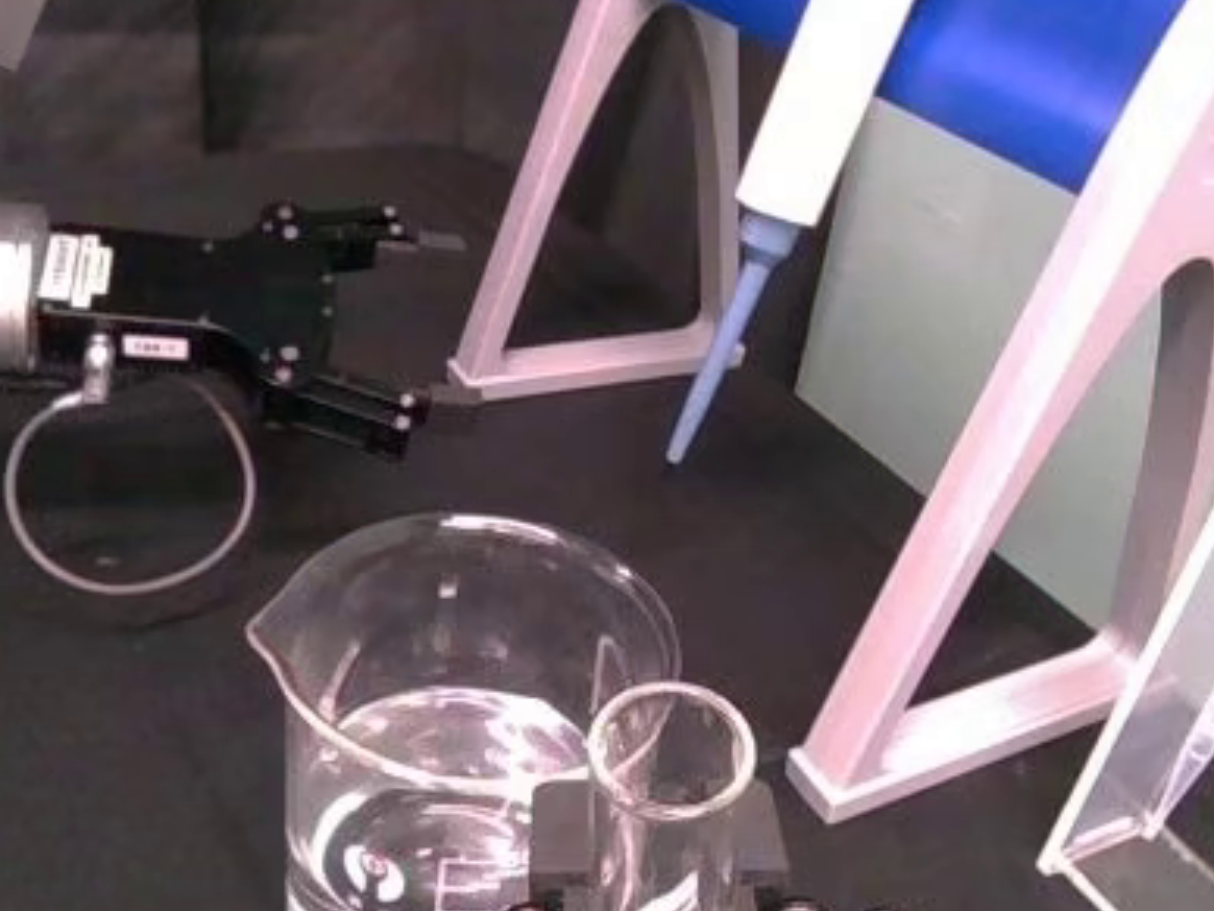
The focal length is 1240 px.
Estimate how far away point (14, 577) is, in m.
0.455
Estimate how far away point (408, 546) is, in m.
0.317
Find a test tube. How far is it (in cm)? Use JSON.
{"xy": [661, 874], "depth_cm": 13.8}
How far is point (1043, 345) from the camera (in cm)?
33.5
